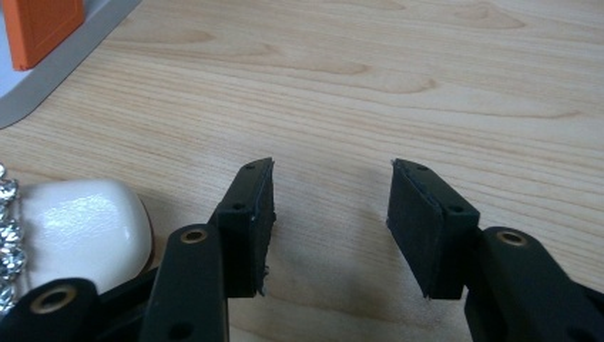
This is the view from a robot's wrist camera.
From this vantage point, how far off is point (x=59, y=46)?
About 14.0 centimeters.

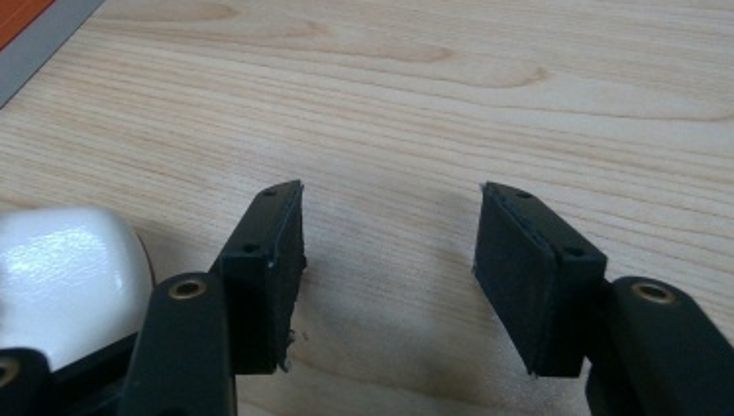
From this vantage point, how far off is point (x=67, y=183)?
About 12.3 centimeters.

